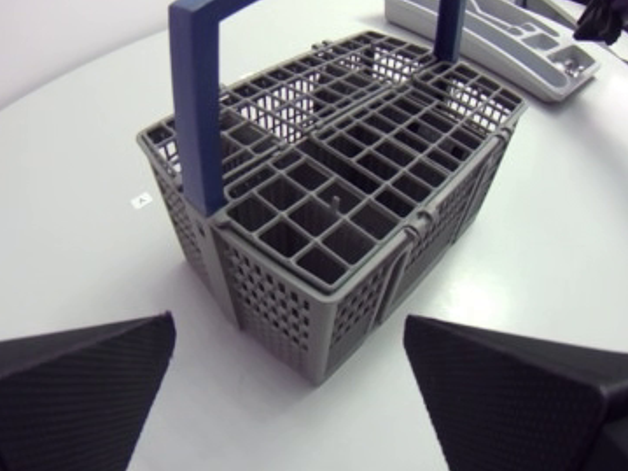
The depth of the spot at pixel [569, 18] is 34.8 inches.
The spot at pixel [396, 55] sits 10.9 inches from the camera.
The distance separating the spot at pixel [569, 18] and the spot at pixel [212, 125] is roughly 49.8 inches.
